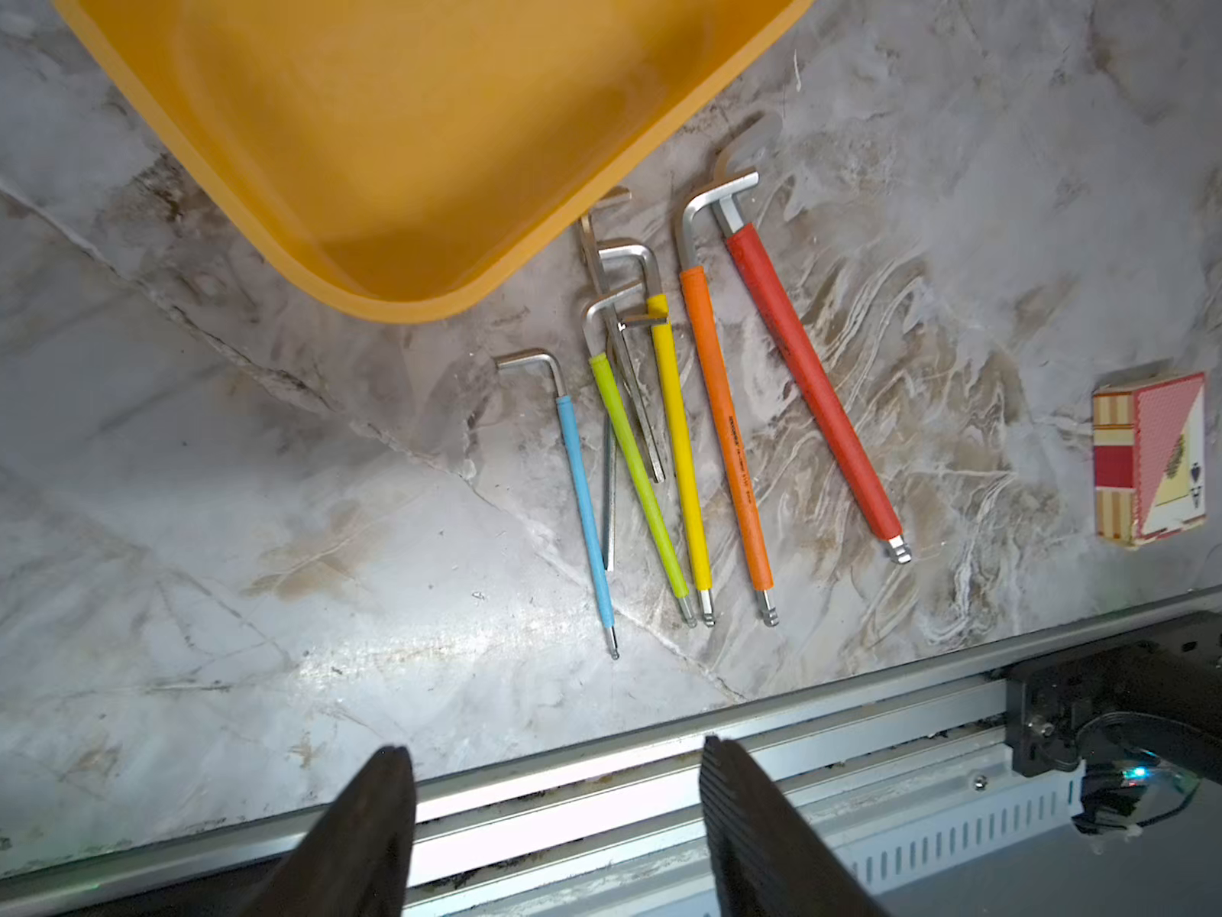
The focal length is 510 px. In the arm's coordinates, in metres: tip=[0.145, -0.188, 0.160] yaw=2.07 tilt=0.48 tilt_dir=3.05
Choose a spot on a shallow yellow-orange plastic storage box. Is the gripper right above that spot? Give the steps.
Shallow yellow-orange plastic storage box: pixel (402, 138)
Where the gripper would land: (469, 562)
Offset right in the image ≈ -0.025 m
Offset up in the image ≈ 0.173 m
Image right, in the arm's axes = (cos(yaw), sin(yaw)) = (cos(2.07), sin(2.07)) = (-0.479, 0.878)
Image up, in the arm's axes = (-sin(yaw), cos(yaw)) = (-0.878, -0.479)
Move = offset right * image right + offset up * image up = -0.025 * (-0.479, 0.878) + 0.173 * (-0.878, -0.479) = (-0.140, -0.105) m
Goal = tip + move = (0.145, -0.188) + (-0.140, -0.105) = (0.005, -0.293) m
Distance to move = sqrt((-0.140)^2 + (-0.105)^2) = 0.175 m
Lined up (within 0.02 m)? 0.175 >= 0.02, so no
